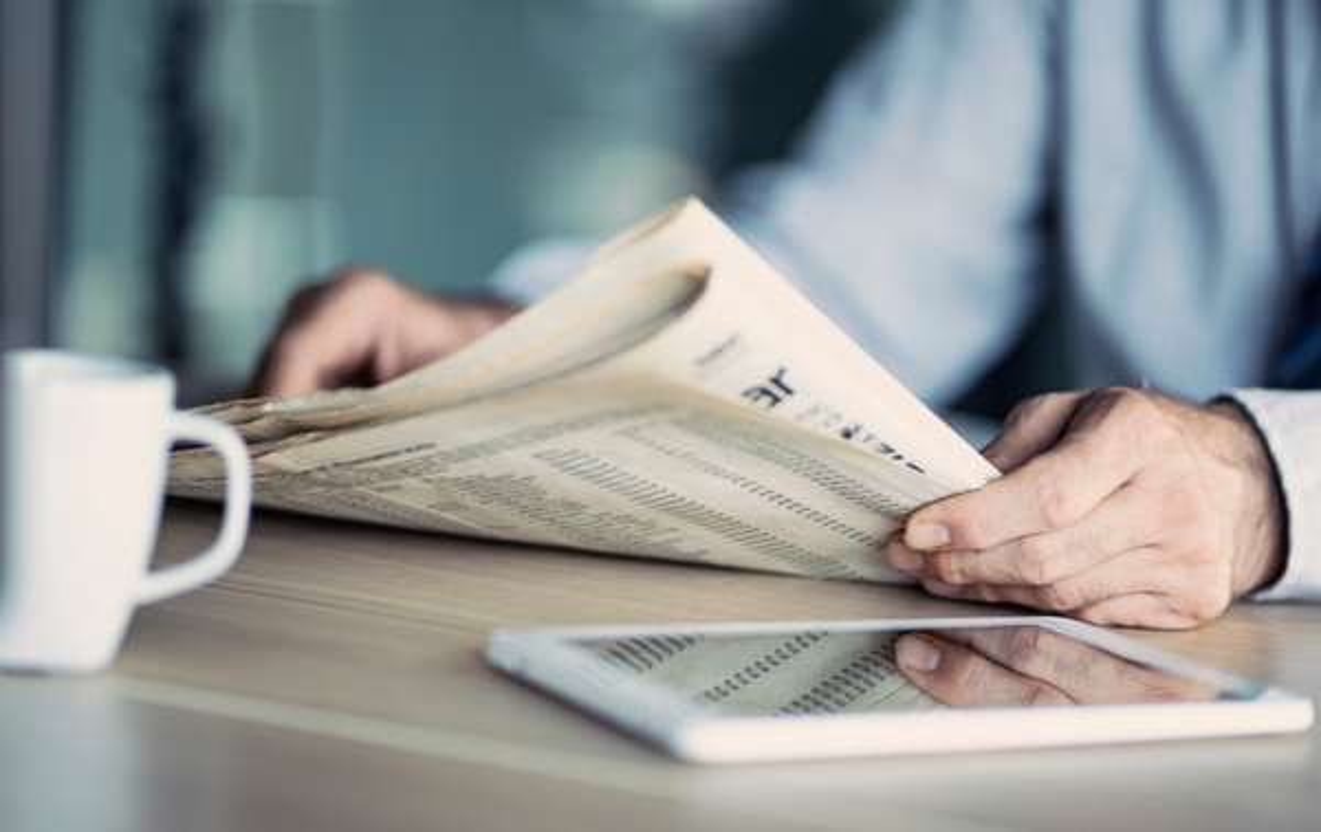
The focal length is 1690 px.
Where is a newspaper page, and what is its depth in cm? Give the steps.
Pixel: (632, 441)
Opposite edges: (177, 454), (976, 454)
Apparent span = 976 - 177 = 799 px
Physical span ≈ 25.7 cm
Depth = focal length · physical span / apparent span = 1690 · 25.7 / 799 = 54.4 cm
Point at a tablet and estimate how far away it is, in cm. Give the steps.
Pixel: (877, 696)
Opposite edges: (487, 657), (1306, 703)
Apparent span = √((1306 - 487)² + (703 - 657)²) = 820 px
Physical span ≈ 22.1 cm
Depth = focal length · physical span / apparent span = 1690 · 22.1 / 820 = 45.5 cm
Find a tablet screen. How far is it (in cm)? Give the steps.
Pixel: (881, 672)
Opposite edges: (584, 665), (1225, 692)
Apparent span = √((1225 - 584)² + (692 - 665)²) = 642 px
Physical span ≈ 17.9 cm
Depth = focal length · physical span / apparent span = 1690 · 17.9 / 642 = 47.1 cm
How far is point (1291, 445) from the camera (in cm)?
66.7
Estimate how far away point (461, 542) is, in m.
0.654
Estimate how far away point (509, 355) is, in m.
0.494
